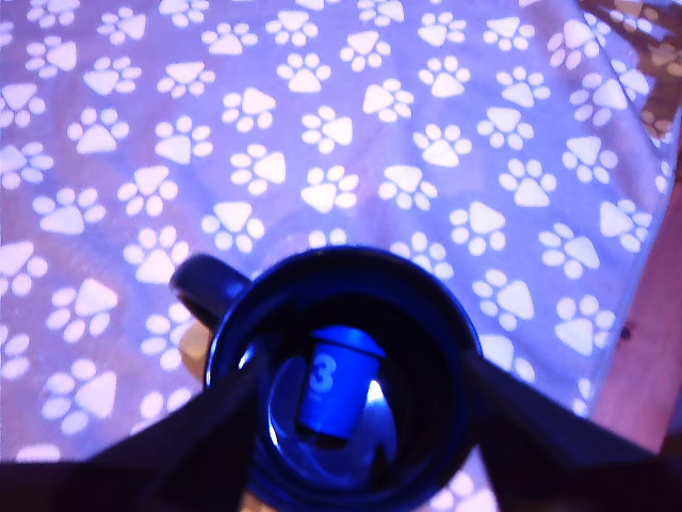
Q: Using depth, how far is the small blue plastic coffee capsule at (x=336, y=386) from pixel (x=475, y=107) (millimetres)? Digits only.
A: 197
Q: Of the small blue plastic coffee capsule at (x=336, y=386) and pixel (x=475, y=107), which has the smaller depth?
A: small blue plastic coffee capsule at (x=336, y=386)
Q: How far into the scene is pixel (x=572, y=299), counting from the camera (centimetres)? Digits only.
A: 25
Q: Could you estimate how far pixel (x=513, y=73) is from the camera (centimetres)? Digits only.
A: 31
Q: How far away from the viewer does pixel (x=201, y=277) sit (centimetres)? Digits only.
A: 16
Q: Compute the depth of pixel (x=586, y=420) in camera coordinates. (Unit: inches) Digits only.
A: 3
